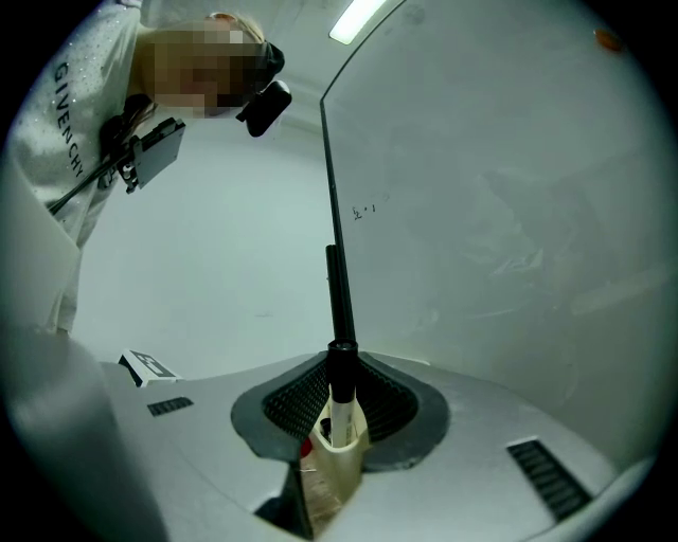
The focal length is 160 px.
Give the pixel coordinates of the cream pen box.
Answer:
(337, 458)

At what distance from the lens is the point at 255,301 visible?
3.776 ft

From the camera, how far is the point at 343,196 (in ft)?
0.841

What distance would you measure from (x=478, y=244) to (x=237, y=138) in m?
2.412

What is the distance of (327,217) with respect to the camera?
1.683 m

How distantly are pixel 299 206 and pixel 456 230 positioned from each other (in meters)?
1.648

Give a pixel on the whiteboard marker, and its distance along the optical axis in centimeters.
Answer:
[337,374], 9.6 centimeters

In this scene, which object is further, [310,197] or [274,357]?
[310,197]

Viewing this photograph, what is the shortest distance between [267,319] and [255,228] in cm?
78.8

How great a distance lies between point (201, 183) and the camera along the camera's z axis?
3.650 feet

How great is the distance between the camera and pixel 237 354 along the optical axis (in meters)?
0.988

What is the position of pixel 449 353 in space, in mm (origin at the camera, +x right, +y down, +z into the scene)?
(95, 71, 113)

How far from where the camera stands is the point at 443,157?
12.0 centimetres

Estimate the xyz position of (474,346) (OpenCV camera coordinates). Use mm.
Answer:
(106, 60, 97)

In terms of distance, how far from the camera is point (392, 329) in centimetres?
16.7

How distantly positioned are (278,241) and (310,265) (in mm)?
363

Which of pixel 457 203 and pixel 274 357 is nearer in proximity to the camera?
pixel 457 203

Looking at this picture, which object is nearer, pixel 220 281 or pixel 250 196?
pixel 220 281

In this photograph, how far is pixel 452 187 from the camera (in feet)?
0.382
